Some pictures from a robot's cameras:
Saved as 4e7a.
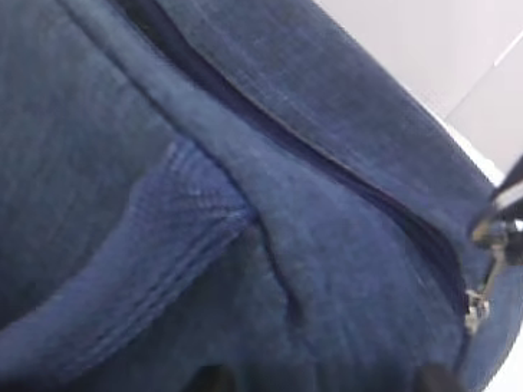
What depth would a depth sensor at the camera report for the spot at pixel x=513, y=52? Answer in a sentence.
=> Its depth is about 34.5 in.
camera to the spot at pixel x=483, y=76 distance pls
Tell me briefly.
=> Maybe 35.4 in.
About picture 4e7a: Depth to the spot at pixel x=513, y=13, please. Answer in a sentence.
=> It's 33.6 in away.
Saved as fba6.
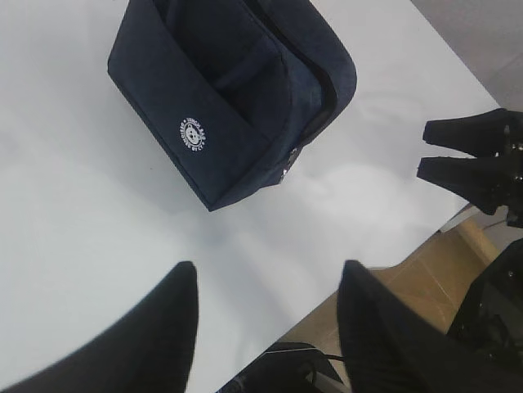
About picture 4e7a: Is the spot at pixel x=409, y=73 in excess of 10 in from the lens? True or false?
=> True
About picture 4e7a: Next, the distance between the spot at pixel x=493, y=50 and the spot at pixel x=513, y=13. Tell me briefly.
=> roughly 2.0 in
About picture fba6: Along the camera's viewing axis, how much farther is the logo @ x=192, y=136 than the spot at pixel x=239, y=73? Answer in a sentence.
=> That's about 2.4 in.
